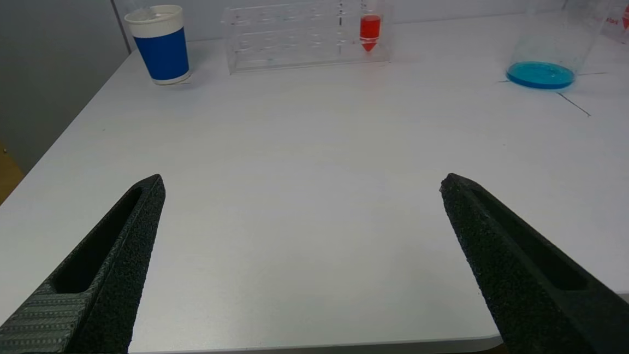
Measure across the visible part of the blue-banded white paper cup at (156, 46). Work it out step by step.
True span: about 6.5 cm
Endpoints: (140, 51), (184, 38)
Apparent span = sqrt((184 - 140)^2 + (51 - 38)^2) = 46 px
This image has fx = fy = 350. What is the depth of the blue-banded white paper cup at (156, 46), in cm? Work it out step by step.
Distance from the camera = focal length * true span / apparent span = 350 * 6.5 / 46 = 49.5 cm
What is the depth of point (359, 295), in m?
0.237
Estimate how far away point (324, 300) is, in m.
0.236
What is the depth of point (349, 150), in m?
0.364
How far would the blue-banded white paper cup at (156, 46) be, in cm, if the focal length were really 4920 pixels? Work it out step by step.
Distance from the camera = focal length * true span / apparent span = 4920 * 6.5 / 46 = 695.2 cm
